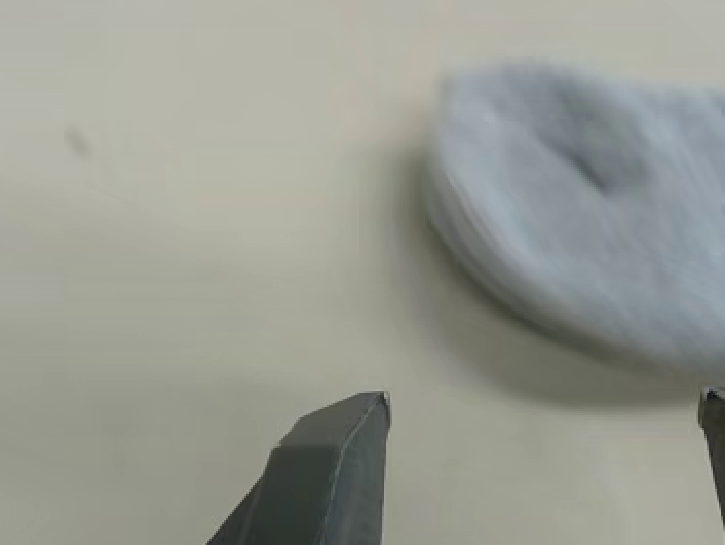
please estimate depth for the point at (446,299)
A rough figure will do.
15 centimetres
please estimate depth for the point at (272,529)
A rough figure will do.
7 centimetres
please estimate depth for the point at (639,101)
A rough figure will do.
19 centimetres
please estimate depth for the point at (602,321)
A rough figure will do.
14 centimetres
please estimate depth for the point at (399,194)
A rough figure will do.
16 centimetres
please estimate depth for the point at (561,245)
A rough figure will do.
16 centimetres
